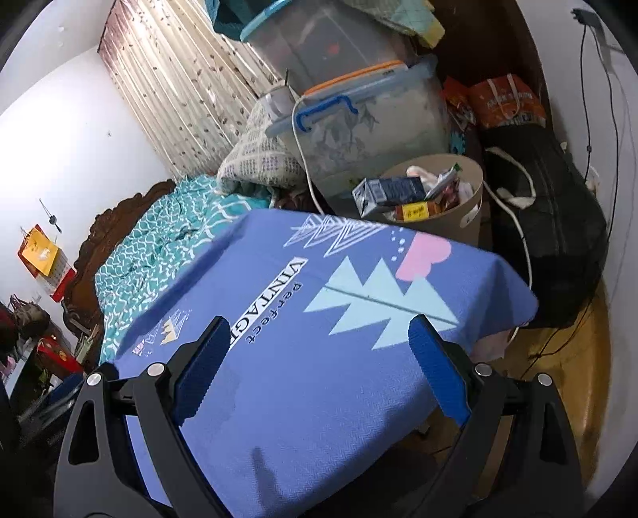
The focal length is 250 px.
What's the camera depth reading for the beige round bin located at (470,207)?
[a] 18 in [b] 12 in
[b] 12 in

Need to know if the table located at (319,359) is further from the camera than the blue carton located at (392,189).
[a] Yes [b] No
[b] No

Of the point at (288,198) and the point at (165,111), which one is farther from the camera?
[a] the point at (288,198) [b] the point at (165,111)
[b] the point at (165,111)

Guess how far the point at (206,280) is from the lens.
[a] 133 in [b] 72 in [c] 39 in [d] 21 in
[d] 21 in

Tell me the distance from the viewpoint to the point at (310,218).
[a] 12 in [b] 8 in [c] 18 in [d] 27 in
[c] 18 in

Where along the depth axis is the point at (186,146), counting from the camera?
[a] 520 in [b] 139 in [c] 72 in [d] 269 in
[c] 72 in

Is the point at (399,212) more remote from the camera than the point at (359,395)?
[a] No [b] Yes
[b] Yes

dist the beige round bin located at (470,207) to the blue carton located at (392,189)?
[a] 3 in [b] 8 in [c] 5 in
[c] 5 in

